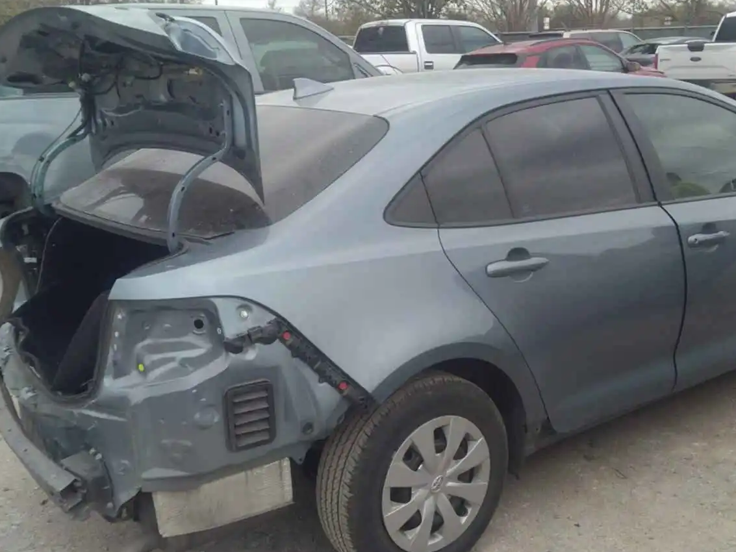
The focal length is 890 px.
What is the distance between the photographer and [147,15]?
2698 millimetres

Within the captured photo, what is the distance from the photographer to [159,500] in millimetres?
2604

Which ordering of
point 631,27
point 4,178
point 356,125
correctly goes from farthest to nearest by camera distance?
point 631,27 > point 4,178 > point 356,125

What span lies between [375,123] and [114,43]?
88 cm

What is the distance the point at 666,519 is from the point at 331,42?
16.7 feet

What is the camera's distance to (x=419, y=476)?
9.50 ft

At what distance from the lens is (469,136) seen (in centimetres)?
318

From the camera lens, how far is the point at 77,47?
10.2ft

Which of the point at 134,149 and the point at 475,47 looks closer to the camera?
the point at 134,149

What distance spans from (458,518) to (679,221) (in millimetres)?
1538

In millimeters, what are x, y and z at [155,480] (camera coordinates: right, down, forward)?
(-603, 582, 2555)

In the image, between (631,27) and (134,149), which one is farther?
(631,27)

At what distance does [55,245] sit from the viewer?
366cm

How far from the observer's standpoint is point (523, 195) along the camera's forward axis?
324 cm

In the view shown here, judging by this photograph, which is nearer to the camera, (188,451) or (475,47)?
(188,451)

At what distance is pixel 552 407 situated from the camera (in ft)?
10.7

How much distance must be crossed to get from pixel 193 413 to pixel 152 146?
3.97 feet

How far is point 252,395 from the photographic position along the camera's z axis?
8.34 feet

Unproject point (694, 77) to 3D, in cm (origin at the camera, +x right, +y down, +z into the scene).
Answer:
(568, -345, 1529)

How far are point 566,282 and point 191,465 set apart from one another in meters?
1.49

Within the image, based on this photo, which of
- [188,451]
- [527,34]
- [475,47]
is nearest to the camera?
[188,451]

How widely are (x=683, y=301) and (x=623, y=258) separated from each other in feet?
1.36

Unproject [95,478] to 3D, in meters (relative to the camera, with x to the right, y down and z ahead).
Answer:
(-0.80, 0.59, 2.64)
